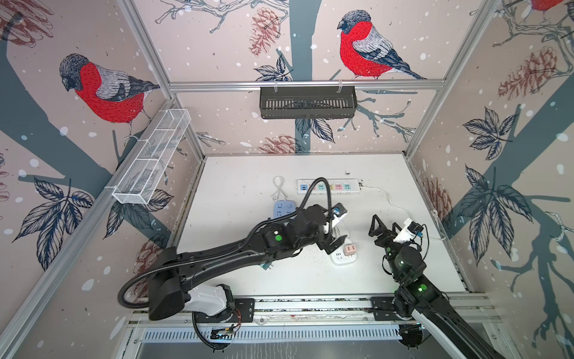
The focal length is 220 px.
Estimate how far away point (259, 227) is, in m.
0.536
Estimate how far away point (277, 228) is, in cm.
55.9
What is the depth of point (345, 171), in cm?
115.2
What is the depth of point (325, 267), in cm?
85.2
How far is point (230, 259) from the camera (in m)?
0.459
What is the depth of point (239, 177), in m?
1.147
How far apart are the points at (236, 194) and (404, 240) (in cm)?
74.0
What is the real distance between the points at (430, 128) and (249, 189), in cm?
95.4
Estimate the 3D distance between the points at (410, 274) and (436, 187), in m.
0.587
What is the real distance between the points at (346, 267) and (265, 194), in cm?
48.8
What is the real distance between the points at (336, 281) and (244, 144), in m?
0.832
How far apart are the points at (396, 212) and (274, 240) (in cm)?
70.1
